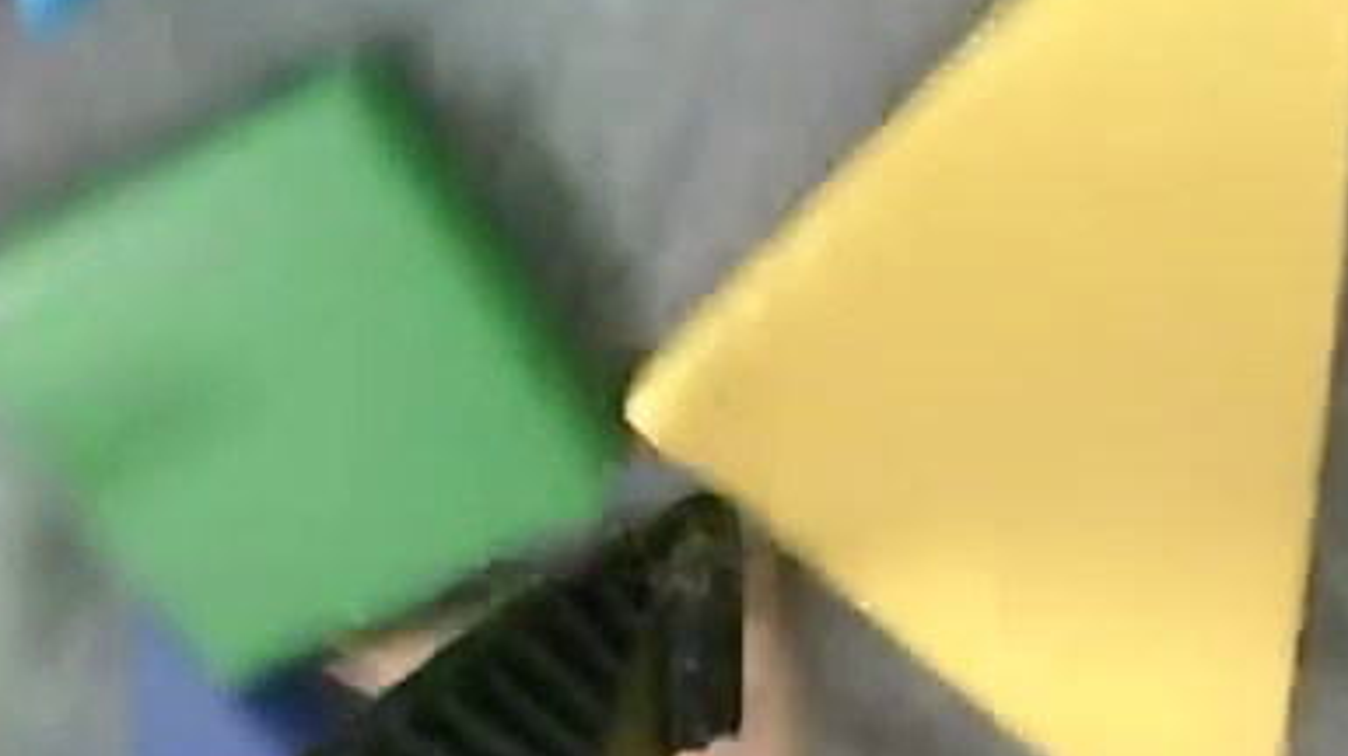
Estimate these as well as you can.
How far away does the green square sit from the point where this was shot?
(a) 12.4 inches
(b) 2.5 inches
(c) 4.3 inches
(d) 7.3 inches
(c)
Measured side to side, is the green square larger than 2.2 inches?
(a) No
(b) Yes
(a)
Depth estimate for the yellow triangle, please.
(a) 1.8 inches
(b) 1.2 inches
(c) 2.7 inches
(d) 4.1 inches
(d)
